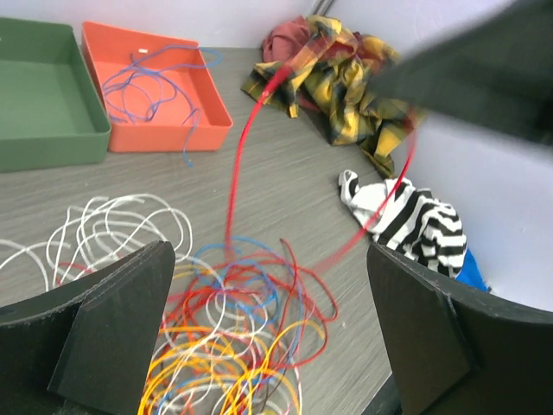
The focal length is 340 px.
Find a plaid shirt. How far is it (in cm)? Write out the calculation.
Position in the image: (334, 67)
Endpoints: (328, 140), (379, 39)
Span in pixels = √((379 - 328)² + (140 - 39)²) = 113 px
Real span ≈ 22.4 cm
Depth = focal length · real span / span in pixels = 340 · 22.4 / 113 = 67.4 cm
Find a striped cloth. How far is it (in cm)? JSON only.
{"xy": [419, 226], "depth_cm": 58.7}
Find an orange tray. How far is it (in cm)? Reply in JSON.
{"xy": [108, 45], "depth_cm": 53.2}
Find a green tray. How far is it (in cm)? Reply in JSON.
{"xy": [54, 123], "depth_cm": 45.3}
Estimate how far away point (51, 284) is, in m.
0.352
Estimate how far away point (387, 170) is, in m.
0.760
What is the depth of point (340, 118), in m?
0.703
